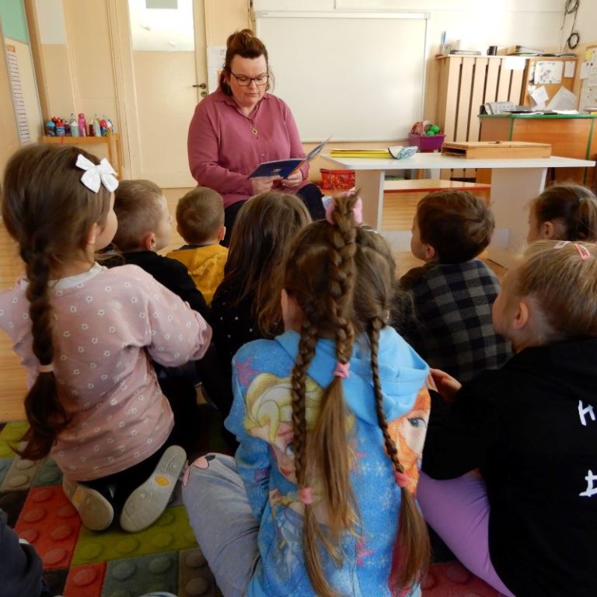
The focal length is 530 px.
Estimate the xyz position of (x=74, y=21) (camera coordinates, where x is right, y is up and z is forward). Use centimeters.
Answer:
(-225, 278, 534)

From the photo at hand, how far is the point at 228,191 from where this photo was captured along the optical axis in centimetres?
236

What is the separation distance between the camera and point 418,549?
0.76 m

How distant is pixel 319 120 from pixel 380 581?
18.9 ft

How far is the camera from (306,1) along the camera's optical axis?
5.57m

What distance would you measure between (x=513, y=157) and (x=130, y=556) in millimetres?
2599

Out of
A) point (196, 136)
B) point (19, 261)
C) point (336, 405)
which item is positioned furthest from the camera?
point (196, 136)

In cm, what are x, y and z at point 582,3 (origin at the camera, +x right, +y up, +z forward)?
(302, 313, 566)

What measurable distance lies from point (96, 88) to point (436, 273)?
5.33 metres

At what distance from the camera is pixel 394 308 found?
0.86m

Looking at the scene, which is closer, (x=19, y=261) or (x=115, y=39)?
(x=19, y=261)

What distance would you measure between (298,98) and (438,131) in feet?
5.18

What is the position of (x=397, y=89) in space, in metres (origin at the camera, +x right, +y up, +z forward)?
(1.11, 2.34, 5.94)

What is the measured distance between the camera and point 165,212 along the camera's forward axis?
1.56 meters

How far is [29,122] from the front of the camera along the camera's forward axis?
5.02 m

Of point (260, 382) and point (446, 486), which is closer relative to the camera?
point (260, 382)

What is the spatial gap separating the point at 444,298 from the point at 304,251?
0.72 m

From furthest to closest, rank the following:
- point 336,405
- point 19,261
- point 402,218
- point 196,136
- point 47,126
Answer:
point 47,126
point 402,218
point 196,136
point 19,261
point 336,405

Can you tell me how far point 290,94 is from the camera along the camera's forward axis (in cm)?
591

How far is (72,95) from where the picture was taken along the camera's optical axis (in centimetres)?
546

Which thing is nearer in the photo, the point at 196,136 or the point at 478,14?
the point at 196,136

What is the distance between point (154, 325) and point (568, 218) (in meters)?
1.22

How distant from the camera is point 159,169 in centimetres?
596
